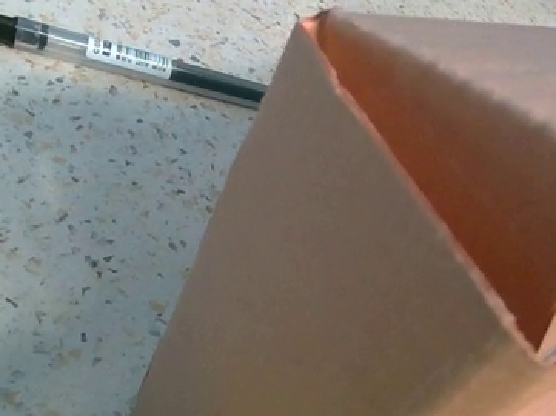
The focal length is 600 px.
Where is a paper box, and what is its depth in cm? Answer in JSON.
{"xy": [435, 174], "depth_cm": 5.8}
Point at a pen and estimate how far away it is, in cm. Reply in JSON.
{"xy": [25, 34], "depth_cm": 17.1}
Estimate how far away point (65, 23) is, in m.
0.190
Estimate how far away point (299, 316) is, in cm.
7.3
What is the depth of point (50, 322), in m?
0.135
